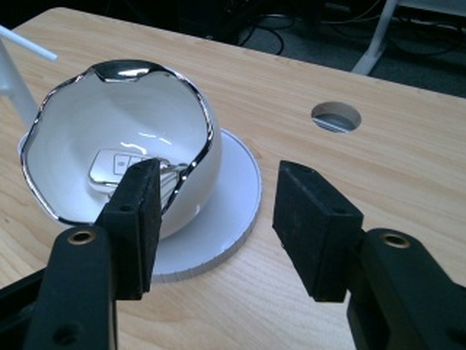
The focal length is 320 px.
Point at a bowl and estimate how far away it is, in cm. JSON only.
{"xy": [128, 114], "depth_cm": 27.4}
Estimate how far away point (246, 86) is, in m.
0.379
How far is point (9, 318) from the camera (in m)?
0.063
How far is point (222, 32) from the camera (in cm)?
151.5
